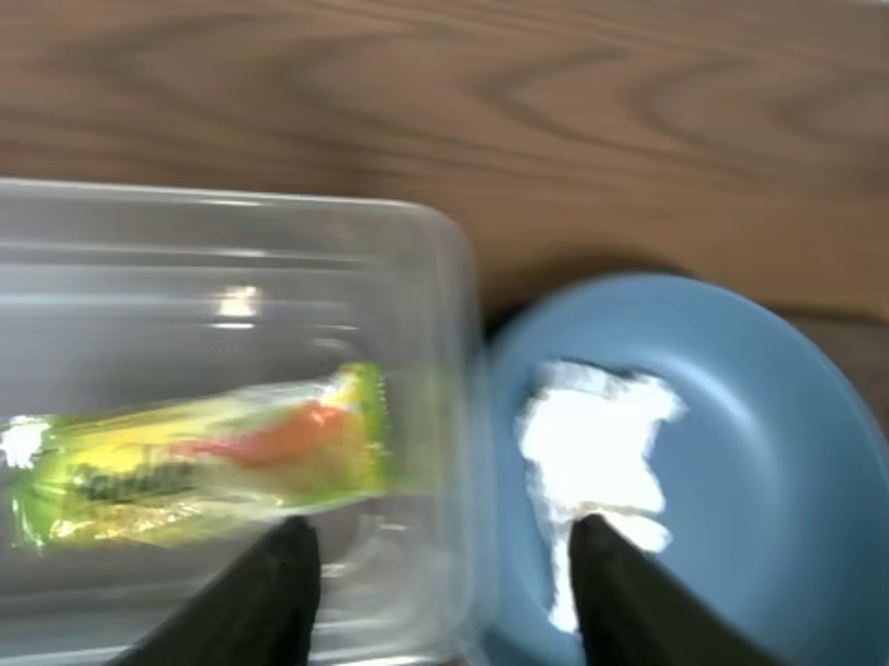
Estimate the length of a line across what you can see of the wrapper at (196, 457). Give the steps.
Physical span ≈ 5.1 cm
Endpoints: (187, 401), (209, 536)
Apparent span = √((209 − 187)² + (536 − 401)²) = 137 px
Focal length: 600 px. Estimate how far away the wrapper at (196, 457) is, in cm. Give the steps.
Depth = focal length × physical span / apparent span = 600 × 5.1 / 137 = 22.3 cm
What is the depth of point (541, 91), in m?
0.344
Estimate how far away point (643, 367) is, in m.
0.293
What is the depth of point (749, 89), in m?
0.380
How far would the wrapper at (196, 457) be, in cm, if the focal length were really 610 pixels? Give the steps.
Depth = focal length × physical span / apparent span = 610 × 5.1 / 137 = 22.7 cm
